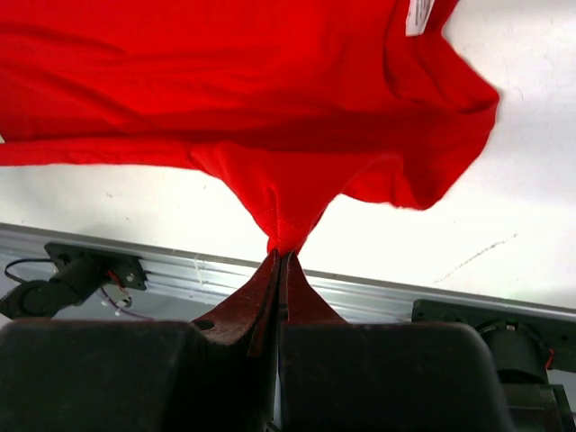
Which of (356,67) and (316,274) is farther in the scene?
(316,274)

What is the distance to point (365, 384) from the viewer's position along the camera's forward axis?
3.0 cm

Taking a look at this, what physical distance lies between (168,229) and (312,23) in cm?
33.0

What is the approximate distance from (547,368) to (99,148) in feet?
1.915

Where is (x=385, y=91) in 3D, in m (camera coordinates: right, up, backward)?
(0.073, 0.099, -0.283)

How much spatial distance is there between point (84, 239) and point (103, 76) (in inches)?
12.15

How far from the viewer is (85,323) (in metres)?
0.034

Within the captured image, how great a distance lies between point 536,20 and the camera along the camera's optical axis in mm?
236

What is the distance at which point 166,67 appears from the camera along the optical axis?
0.346 m

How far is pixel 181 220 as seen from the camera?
18.43 inches

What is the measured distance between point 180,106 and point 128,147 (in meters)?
0.095

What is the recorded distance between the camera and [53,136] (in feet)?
1.467

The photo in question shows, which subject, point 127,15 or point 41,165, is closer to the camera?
point 127,15

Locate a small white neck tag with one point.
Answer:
(418, 13)

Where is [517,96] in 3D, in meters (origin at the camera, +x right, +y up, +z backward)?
(0.168, 0.089, -0.264)

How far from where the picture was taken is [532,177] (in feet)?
0.964

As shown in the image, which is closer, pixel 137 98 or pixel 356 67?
pixel 356 67

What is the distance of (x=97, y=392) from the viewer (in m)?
0.030
